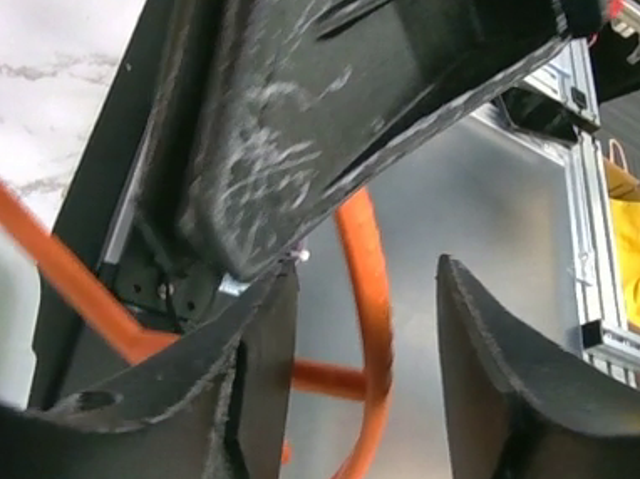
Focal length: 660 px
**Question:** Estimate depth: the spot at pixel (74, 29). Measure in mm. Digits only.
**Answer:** 538

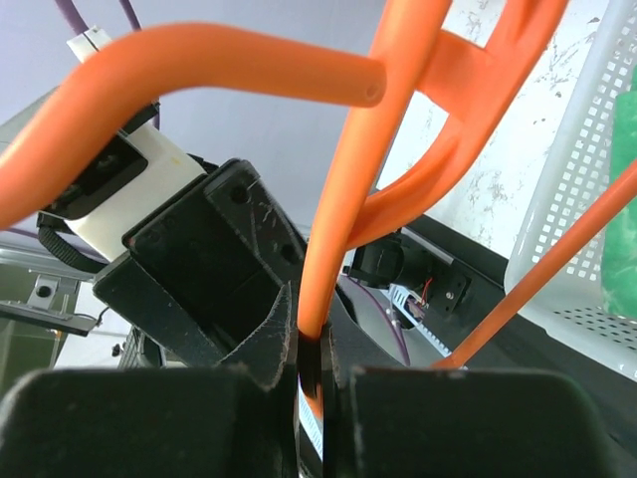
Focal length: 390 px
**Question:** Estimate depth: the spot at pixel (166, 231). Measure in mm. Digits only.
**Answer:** 158

